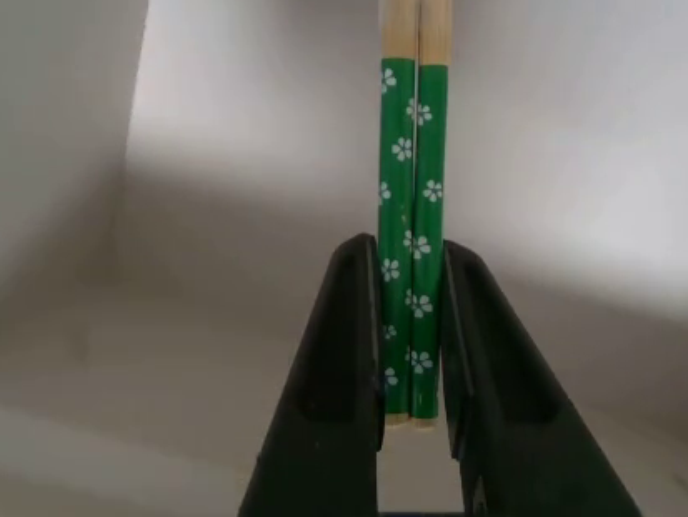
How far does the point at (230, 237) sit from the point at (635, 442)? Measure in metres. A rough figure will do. 0.23 m
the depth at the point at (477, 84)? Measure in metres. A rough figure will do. 0.26 m
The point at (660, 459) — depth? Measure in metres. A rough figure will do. 0.25 m
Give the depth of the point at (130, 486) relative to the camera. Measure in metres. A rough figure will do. 0.17 m
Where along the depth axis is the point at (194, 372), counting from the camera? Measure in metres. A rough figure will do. 0.23 m
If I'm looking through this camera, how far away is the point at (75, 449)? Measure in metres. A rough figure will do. 0.17 m
